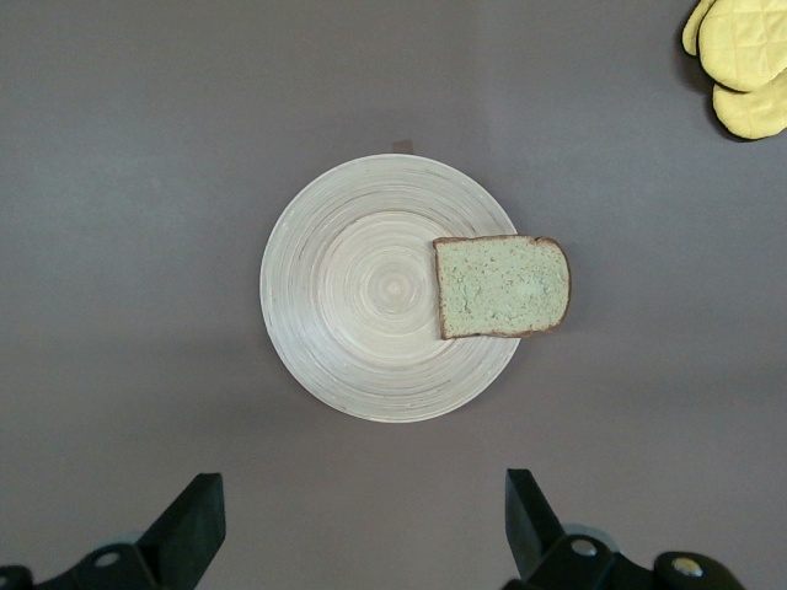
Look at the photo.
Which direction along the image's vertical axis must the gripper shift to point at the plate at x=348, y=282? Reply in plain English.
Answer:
To be aimed dead at the plate at x=348, y=282, I should move in my camera view up.
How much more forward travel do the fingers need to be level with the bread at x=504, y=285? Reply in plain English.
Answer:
Projected onto the approach axis, the distance from the fingertips to the bread at x=504, y=285 comes to 35.1 centimetres.
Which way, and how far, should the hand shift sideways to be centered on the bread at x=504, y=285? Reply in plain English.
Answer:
Measured sideways from the fingers, the position of the bread at x=504, y=285 is 12.4 centimetres right.
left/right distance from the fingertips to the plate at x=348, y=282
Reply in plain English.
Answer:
Taken left-right from the claw, the plate at x=348, y=282 is located 4.8 centimetres left.
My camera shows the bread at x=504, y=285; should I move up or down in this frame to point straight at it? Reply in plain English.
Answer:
Per the wrist feed, pointing the jaws at the bread at x=504, y=285 needs a move up.
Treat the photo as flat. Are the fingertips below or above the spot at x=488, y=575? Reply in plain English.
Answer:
In the photo, the fingertips are above the spot at x=488, y=575.
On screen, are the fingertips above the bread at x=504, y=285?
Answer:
No.
